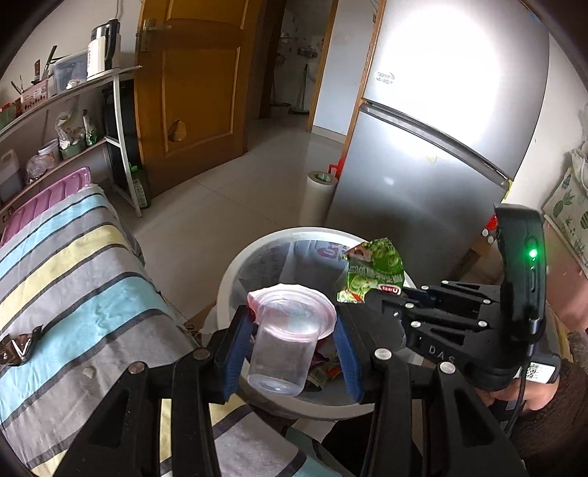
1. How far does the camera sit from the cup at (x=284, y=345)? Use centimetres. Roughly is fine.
10 centimetres
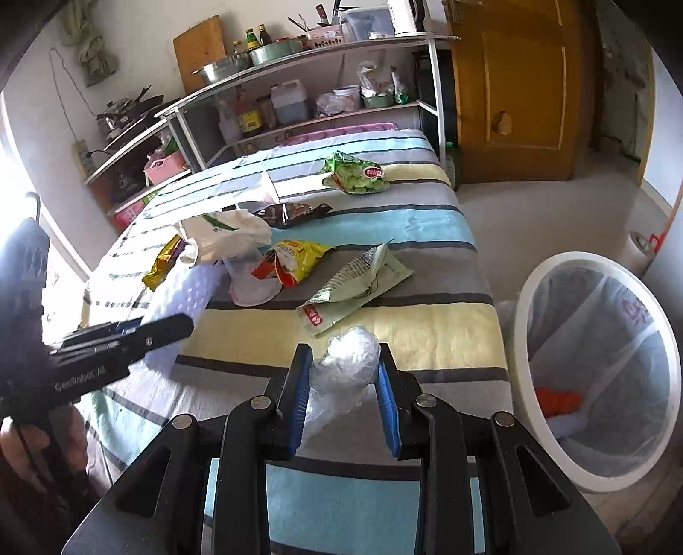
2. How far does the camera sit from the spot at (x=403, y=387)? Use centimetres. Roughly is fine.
9 centimetres
